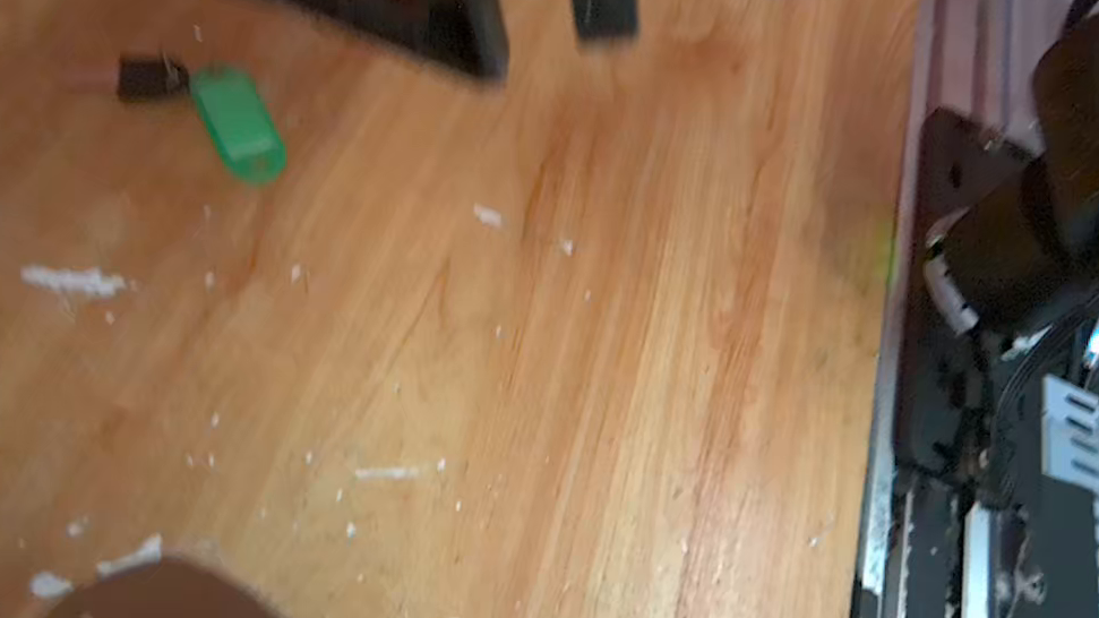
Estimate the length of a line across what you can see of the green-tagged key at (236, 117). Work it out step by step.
Physical span ≈ 4.7 cm
Edge pixels: (211, 68), (268, 181)
Span in the image = √((268 - 211)² + (181 - 68)²) = 127 px
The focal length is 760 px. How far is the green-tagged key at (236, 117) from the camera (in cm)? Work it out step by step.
Depth = focal length · physical span / span in the image = 760 · 4.7 / 127 = 28.1 cm
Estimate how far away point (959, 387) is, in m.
0.346
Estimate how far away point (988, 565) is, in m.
0.324
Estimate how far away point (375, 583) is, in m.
0.246
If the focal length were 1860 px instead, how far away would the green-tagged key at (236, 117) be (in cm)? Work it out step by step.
Depth = focal length · physical span / span in the image = 1860 · 4.7 / 127 = 68.8 cm
